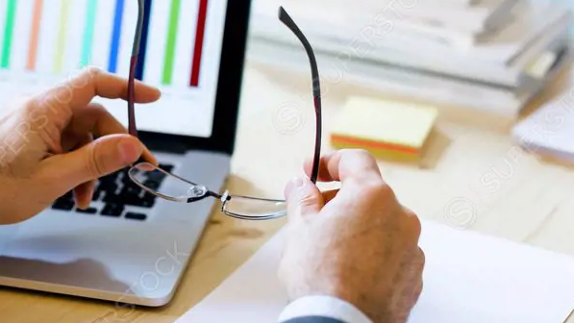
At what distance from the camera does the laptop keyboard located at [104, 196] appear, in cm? ~128.9 centimeters
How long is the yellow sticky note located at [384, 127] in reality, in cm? ~8.2 centimeters
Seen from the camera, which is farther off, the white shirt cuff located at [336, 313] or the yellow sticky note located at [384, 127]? the yellow sticky note
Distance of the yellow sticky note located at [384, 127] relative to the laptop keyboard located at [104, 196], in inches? ~10.4 inches
